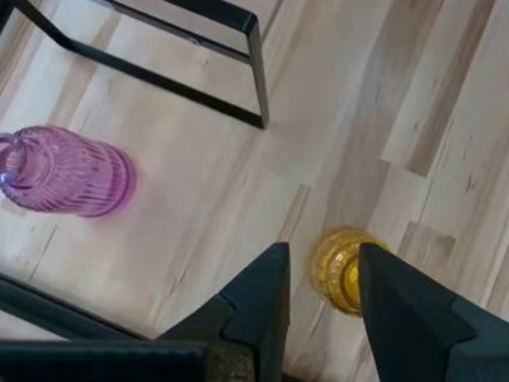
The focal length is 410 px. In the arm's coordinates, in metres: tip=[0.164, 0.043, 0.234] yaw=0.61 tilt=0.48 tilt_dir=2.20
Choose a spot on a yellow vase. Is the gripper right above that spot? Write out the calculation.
Yellow vase: pixel (335, 250)
Spot straight below the gripper: (309, 250)
Gap right in the picture ≈ 0.016 m
Gap up in the picture ≈ 0.001 m
Picture right, in the arm's axes = (cos(yaw), sin(yaw)) = (cos(0.61), sin(0.61)) = (0.820, 0.573)
Picture up, in the arm's axes = (-sin(yaw), cos(yaw)) = (-0.573, 0.820)
Move = gap right × picture right + gap up × picture up = 0.016 × (0.820, 0.573) + 0.001 × (-0.573, 0.820) = (0.013, 0.010) m
Target = tip + move = (0.164, 0.043) + (0.013, 0.010) = (0.177, 0.053) m
Length of the move = √(0.013² + 0.010²) = 0.016 m
Lined up (within 0.02 m)? 0.016 < 0.02, so yes
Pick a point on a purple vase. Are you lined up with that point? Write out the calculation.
Purple vase: pixel (62, 173)
Spot straight below the gripper: (309, 250)
Gap right in the picture ≈ -0.165 m
Gap up in the picture ≈ 0.052 m
Picture right, in the arm's axes = (cos(yaw), sin(yaw)) = (cos(0.61), sin(0.61)) = (0.820, 0.573)
Picture up, in the arm's axes = (-sin(yaw), cos(yaw)) = (-0.573, 0.820)
Move = gap right × picture right + gap up × picture up = -0.165 × (0.820, 0.573) + 0.052 × (-0.573, 0.820) = (-0.165, -0.052) m
Target = tip + move = (0.164, 0.043) + (-0.165, -0.052) = (-0.001, -0.009) m
Length of the move = √((-0.165)² + (-0.052)²) = 0.173 m
Lined up (within 0.02 m)? 0.173 ≥ 0.02, so no
